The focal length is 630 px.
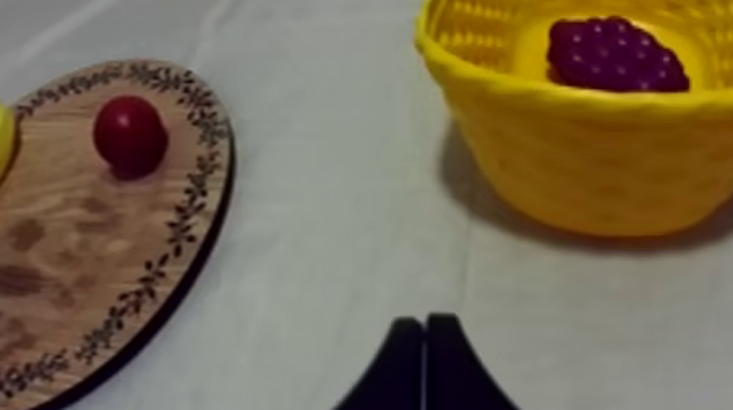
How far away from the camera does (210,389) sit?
29.3 cm

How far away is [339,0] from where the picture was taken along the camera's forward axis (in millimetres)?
490

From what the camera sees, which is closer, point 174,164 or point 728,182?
point 728,182

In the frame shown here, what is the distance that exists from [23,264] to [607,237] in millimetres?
356

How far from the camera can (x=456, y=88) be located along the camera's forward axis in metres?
0.253

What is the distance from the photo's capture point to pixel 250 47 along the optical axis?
471mm

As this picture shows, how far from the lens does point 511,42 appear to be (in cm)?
39.4

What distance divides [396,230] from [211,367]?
0.391ft

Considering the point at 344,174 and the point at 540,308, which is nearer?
the point at 540,308

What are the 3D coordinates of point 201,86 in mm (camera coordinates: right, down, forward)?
(-118, -83, 431)

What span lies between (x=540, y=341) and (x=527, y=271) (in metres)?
0.039

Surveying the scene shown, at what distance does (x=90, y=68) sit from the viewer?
1.611ft

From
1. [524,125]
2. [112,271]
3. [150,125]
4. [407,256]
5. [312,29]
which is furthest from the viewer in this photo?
[312,29]

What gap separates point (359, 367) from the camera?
0.285 m

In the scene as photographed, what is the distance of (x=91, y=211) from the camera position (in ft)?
1.272

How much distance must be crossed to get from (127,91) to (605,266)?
363 mm

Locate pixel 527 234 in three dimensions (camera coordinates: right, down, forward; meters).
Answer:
(0.082, 0.015, 0.314)

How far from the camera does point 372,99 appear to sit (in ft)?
1.322

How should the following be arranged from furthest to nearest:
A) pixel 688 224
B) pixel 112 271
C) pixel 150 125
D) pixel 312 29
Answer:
pixel 312 29 > pixel 150 125 > pixel 112 271 > pixel 688 224

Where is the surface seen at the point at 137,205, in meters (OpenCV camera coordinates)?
(-0.145, 0.000, 0.380)

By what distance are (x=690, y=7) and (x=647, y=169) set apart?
20.1 cm

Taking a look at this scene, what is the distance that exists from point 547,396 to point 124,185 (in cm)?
29.1
